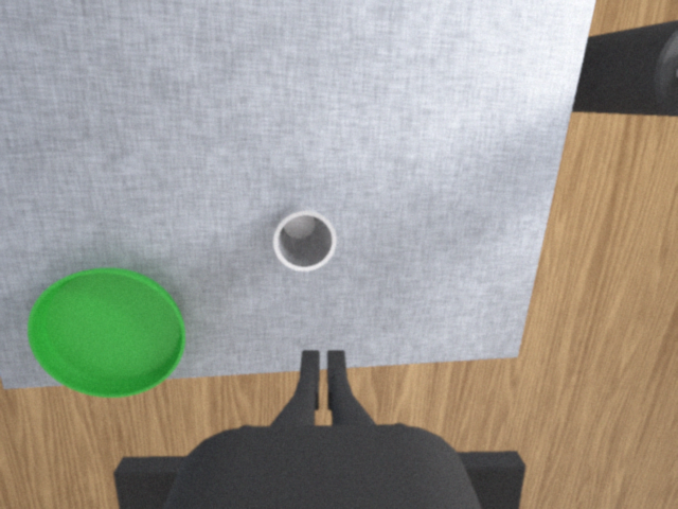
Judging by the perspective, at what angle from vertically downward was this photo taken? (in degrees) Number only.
22
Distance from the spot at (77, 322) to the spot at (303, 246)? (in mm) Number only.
221
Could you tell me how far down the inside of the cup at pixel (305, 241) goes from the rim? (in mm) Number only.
55
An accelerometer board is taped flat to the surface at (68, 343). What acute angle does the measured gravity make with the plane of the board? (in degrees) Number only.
90
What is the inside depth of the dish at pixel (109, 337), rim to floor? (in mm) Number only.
17
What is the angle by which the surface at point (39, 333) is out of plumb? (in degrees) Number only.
16
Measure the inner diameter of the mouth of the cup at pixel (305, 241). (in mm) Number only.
45
